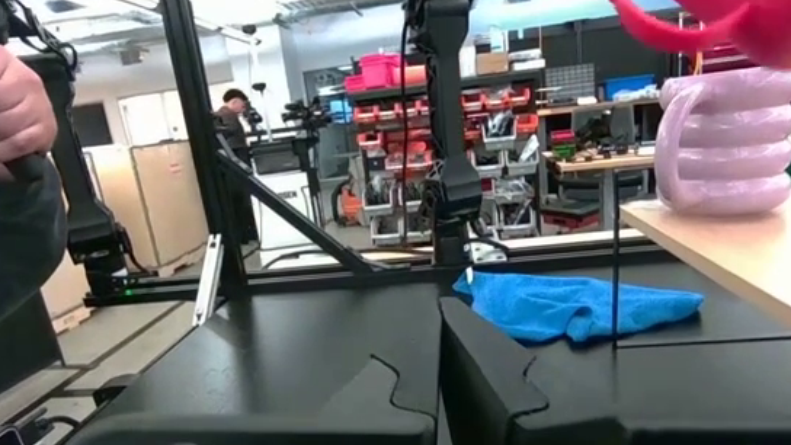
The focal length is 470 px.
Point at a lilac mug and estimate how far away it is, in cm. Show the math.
Pixel: (726, 151)
Edge pixels: (719, 215), (732, 71)
Span in the image = sqrt((732 - 719)^2 + (215 - 71)^2) = 145 px
Actual span: about 10.2 cm
Depth = focal length * actual span / span in the image = 470 * 10.2 / 145 = 33.1 cm
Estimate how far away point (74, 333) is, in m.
3.204
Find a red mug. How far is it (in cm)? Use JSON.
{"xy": [781, 13], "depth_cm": 20.4}
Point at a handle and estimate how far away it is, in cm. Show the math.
Pixel: (681, 108)
Edge pixels: (669, 201), (684, 89)
Span in the image = sqrt((684 - 669)^2 + (201 - 89)^2) = 113 px
Actual span: about 8.0 cm
Depth = focal length * actual span / span in the image = 470 * 8.0 / 113 = 33.3 cm
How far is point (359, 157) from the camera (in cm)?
264.3
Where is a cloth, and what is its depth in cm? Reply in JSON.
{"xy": [541, 307], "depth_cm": 56.0}
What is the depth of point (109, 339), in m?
3.051
